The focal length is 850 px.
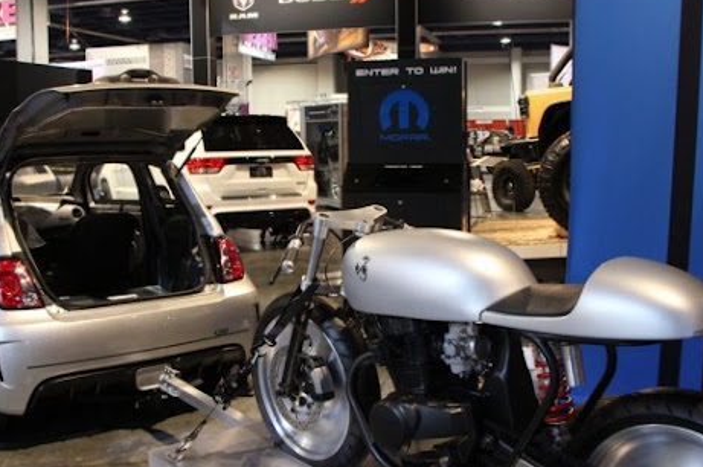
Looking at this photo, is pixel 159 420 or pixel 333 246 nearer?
pixel 333 246

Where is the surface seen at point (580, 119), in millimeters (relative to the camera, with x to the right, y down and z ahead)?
(1025, -509, 3869)

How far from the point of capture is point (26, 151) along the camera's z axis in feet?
13.0

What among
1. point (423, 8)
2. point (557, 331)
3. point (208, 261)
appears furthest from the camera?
point (423, 8)

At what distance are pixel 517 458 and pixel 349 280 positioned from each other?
0.68 metres

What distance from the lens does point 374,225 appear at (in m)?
2.60

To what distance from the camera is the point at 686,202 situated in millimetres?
3694

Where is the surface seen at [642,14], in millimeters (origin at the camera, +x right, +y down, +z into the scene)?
(1234, -928, 3680)

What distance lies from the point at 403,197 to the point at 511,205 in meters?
3.60

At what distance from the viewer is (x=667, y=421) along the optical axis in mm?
2004

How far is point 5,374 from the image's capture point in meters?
3.61

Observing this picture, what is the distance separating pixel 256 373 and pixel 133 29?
27326 millimetres

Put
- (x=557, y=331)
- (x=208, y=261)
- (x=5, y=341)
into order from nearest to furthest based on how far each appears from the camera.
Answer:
(x=557, y=331) → (x=5, y=341) → (x=208, y=261)

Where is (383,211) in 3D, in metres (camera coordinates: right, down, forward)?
(0.10, -0.07, 2.69)

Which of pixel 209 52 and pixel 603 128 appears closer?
pixel 603 128

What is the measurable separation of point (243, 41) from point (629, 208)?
16.6 meters

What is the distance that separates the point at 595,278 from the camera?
1953mm

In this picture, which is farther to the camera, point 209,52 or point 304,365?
point 209,52

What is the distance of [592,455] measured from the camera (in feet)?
6.96

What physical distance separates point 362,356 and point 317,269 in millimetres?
454

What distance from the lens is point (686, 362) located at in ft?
12.3

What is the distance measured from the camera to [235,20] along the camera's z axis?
9.77 metres

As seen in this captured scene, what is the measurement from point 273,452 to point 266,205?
6995mm
